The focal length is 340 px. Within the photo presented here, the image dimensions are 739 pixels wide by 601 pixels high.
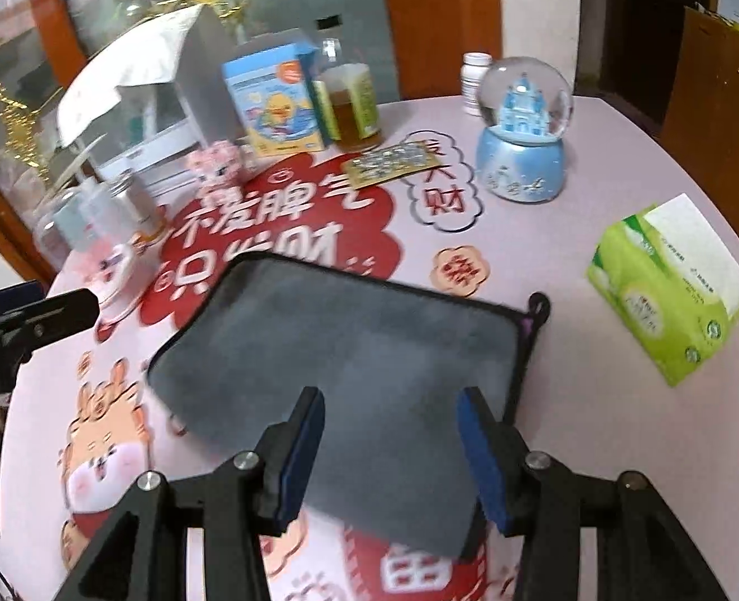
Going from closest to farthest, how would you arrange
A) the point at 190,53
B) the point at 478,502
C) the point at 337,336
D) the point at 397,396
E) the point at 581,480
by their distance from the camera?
the point at 581,480 → the point at 478,502 → the point at 397,396 → the point at 337,336 → the point at 190,53

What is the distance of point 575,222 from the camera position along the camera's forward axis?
1.011ft

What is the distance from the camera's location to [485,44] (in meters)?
0.449

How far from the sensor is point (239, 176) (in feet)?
1.422

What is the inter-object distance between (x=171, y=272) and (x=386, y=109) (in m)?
0.431

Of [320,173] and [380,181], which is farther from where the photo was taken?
[320,173]

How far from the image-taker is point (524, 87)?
258 millimetres

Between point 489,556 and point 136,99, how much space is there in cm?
67.6

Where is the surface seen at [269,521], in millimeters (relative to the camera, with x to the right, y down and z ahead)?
(-24, 50, 64)

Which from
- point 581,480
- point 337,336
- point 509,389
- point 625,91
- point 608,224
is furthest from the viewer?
point 625,91

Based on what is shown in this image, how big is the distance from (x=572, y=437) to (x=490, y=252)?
0.181 meters

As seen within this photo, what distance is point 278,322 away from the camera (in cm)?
29.1

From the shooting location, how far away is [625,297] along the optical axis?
21.9cm

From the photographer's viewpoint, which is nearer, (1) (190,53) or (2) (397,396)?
(2) (397,396)

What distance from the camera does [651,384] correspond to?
0.199 meters

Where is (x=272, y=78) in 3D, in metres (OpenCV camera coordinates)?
(-0.136, -0.301, 0.381)

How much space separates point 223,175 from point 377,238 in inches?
9.60

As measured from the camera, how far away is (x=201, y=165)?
398mm

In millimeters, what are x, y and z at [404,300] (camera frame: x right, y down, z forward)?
(29, 0, 280)

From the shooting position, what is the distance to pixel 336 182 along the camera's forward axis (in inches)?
16.39

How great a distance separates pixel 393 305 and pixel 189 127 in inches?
16.85

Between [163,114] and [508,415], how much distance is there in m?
0.589

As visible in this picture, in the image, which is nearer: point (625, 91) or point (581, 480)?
point (581, 480)
